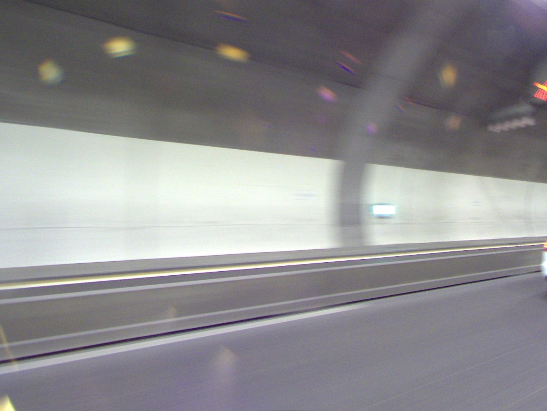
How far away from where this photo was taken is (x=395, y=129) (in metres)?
12.0

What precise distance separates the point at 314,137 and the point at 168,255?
5.58 meters

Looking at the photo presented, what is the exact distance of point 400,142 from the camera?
12.5 meters

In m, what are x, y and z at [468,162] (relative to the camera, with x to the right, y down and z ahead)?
(8.83, -1.87, 14.80)

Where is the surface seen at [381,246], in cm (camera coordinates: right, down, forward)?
(394, 142, 1207)

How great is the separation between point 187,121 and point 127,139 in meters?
1.52

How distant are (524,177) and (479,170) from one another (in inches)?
175

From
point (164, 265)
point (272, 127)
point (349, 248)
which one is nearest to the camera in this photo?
point (164, 265)

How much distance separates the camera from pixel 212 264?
8075 mm

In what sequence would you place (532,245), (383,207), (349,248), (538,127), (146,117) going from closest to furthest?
(532,245)
(146,117)
(349,248)
(383,207)
(538,127)

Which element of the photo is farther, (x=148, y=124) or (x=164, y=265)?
(x=148, y=124)

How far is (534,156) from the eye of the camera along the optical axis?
664 inches

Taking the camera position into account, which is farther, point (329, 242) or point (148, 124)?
point (329, 242)

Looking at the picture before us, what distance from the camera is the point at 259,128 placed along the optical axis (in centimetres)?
988

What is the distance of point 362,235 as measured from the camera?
1230 centimetres

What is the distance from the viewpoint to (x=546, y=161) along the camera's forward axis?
17682 millimetres

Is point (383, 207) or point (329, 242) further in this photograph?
point (383, 207)

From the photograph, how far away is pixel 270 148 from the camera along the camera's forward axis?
33.8 ft

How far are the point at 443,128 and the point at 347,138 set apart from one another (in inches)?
178

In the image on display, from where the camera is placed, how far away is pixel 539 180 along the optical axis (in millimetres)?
18364

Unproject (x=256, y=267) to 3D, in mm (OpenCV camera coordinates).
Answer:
(-403, 1407, 7983)

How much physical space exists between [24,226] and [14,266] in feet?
2.79

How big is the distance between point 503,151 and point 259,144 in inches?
494
